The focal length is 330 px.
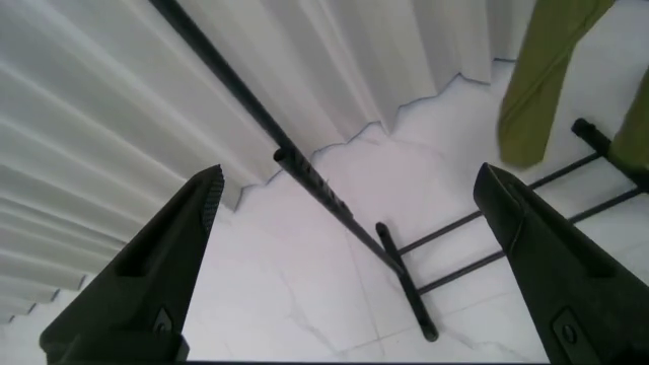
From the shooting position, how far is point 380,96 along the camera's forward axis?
127.9cm

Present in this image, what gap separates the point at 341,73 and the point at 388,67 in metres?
0.187

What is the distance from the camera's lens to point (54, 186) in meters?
1.216

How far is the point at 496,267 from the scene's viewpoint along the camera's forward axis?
0.967 m

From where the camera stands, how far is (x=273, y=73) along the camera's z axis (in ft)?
3.800

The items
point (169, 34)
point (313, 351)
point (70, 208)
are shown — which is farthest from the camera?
point (70, 208)

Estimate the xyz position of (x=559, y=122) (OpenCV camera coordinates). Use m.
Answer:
(0.795, -0.208, 1.082)

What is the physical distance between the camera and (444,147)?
1.233 m

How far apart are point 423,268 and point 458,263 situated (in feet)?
0.358

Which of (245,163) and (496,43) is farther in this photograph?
(245,163)

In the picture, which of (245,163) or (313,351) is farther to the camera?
(245,163)

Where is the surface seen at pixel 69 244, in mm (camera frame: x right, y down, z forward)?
(-1122, 270, 1467)

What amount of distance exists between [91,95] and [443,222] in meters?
1.182

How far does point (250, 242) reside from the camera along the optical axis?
1419 millimetres

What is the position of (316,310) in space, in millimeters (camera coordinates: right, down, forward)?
(-11, 441, 1151)

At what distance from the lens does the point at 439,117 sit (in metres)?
1.308

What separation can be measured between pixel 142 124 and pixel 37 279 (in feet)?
3.623

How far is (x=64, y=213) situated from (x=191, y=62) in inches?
33.94

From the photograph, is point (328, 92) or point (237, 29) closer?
point (237, 29)

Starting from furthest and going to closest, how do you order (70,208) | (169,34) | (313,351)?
1. (70,208)
2. (313,351)
3. (169,34)

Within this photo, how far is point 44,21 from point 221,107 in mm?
497

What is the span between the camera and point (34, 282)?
1602mm

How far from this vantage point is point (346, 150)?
143.4cm
